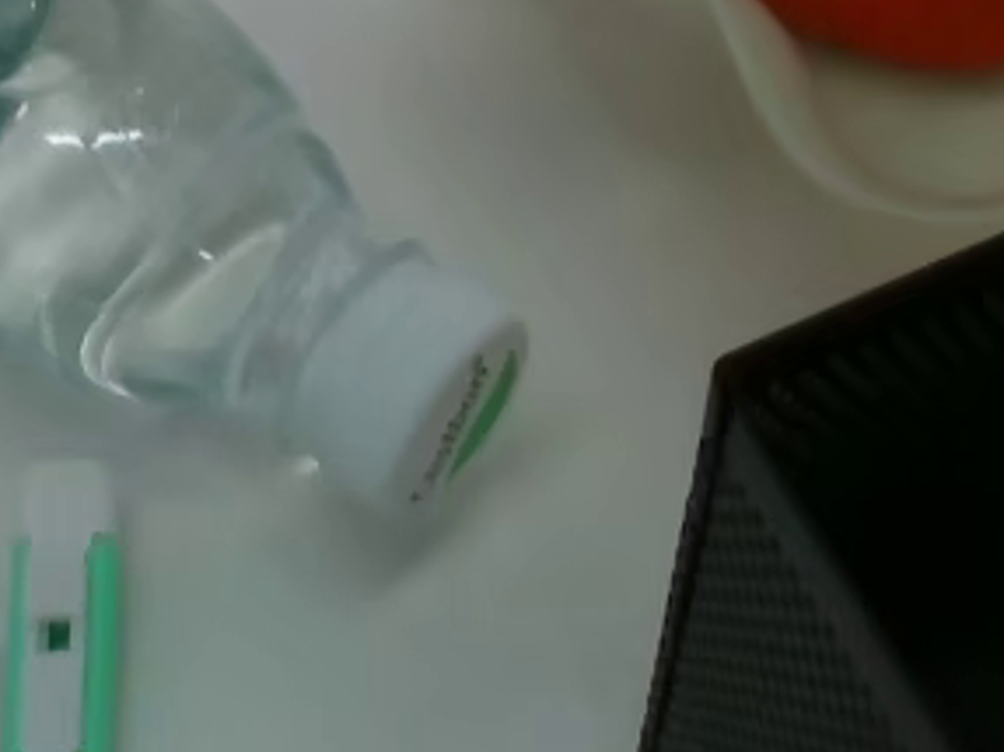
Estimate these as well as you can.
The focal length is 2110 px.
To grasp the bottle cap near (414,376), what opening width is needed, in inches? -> Roughly 1.0 in
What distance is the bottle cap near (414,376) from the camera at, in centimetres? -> Roughly 27.1 cm
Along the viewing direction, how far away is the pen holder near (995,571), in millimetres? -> Roughly 272 mm
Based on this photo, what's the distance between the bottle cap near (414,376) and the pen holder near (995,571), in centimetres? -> Roughly 7.8 cm
